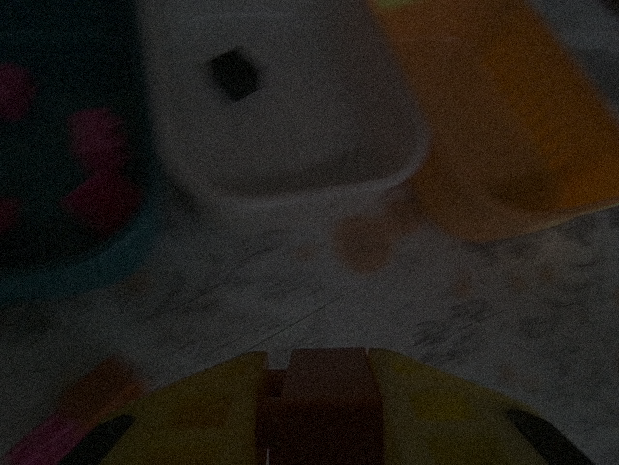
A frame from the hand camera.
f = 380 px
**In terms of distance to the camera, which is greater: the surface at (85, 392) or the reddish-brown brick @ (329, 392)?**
the surface at (85, 392)

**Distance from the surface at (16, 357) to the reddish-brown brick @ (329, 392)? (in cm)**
22.0 cm

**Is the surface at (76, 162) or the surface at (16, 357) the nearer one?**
the surface at (16, 357)

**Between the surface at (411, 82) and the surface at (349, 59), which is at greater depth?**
the surface at (349, 59)

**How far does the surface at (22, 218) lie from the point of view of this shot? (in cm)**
23.6 cm

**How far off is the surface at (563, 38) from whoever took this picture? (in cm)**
43.6 cm

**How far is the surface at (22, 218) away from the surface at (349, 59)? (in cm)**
26.9 cm

